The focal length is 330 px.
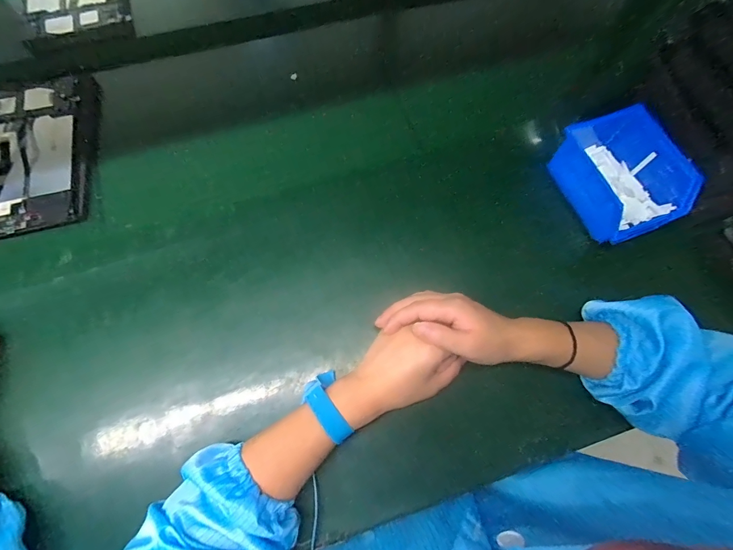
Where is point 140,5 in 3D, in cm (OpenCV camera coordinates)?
(-58.9, -70.0, 86.7)

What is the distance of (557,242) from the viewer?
18.49 inches

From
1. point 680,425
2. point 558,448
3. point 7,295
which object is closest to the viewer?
point 680,425

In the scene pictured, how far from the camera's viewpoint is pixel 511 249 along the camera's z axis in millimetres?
540

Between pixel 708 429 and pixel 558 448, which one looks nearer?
pixel 708 429

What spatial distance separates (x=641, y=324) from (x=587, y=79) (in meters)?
0.341

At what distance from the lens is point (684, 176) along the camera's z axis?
37.3cm

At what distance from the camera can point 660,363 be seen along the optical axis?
0.297m

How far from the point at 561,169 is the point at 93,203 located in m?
0.596

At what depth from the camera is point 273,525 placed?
0.275 m

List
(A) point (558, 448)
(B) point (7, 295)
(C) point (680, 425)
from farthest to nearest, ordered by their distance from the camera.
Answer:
(B) point (7, 295)
(A) point (558, 448)
(C) point (680, 425)

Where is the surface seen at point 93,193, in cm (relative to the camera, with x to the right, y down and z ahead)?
(-35.4, -10.5, 43.1)

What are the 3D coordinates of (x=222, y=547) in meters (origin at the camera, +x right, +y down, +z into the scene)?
(-0.114, 0.216, 0.264)

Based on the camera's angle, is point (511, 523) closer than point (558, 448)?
Yes

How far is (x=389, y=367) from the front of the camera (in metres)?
0.325

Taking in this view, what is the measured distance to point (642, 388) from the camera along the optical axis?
0.306 m

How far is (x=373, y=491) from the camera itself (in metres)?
0.328

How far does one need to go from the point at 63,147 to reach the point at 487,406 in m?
0.632

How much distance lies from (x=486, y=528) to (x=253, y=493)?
0.194 m

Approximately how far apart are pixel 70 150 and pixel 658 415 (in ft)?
2.435

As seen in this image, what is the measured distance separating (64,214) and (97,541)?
1.195 feet

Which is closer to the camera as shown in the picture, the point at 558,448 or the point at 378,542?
the point at 378,542

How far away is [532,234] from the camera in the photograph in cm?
50.1
